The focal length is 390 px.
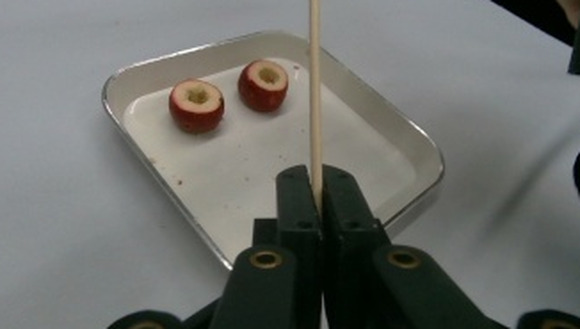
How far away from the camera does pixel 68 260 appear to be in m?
0.15

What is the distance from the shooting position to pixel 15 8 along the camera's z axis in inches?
9.56

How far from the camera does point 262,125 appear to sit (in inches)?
8.93

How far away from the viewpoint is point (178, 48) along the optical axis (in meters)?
0.26

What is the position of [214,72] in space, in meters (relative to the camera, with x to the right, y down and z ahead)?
(-0.048, -0.059, 0.246)

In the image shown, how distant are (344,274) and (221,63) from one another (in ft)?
0.65

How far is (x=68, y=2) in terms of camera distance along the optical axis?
0.856ft

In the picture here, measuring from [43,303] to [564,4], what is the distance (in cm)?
22.4

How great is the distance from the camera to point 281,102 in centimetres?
23.3

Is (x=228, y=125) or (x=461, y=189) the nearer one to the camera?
(x=228, y=125)

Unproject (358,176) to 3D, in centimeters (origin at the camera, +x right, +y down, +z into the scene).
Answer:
(3.9, 0.7, 22.1)

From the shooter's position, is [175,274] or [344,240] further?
[175,274]

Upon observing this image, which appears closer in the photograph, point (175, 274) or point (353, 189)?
point (353, 189)

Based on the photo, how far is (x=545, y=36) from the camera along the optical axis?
44.7cm

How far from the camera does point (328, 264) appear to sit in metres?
0.08

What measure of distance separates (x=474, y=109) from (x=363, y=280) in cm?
27.2

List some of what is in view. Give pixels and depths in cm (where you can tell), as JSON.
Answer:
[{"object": "bench", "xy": [2, 159], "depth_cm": 17.1}, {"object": "thin wooden skewer", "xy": [314, 70]}, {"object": "metal tray", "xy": [394, 132], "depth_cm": 24.6}]

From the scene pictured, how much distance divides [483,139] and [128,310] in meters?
0.26
